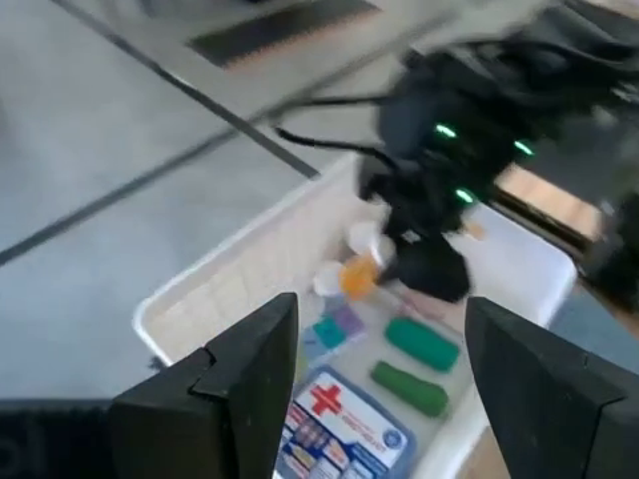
What depth would a depth sensor at the camera report for point [103, 309]?
around 5 ft
Say the depth of point [36, 353].
around 5 ft
How much distance separates the camera from point [56, 338]?
around 5 ft
